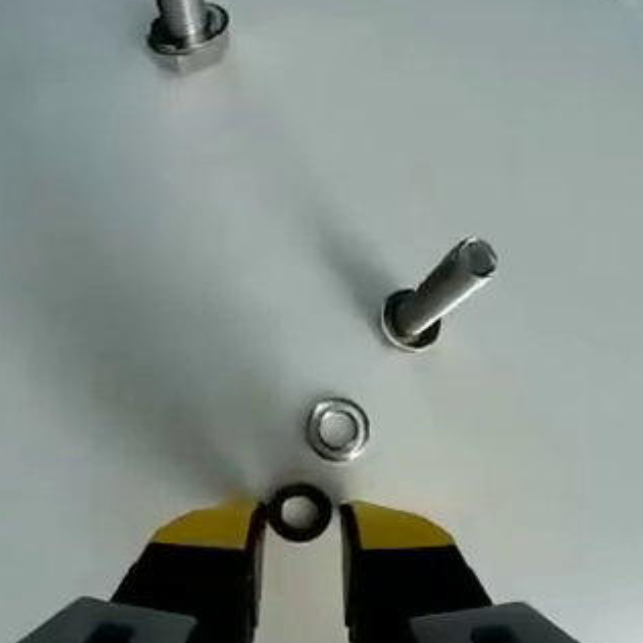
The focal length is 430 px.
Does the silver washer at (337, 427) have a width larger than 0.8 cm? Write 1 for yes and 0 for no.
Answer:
1
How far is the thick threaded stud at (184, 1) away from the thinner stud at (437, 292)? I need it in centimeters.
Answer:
It's about 13.6 cm.
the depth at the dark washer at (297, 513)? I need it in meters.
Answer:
The dark washer at (297, 513) sits about 0.118 m away.
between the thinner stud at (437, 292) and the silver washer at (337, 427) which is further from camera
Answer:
The more distant is the silver washer.
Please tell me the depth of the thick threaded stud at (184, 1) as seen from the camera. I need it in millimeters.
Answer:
Close to 125 mm.
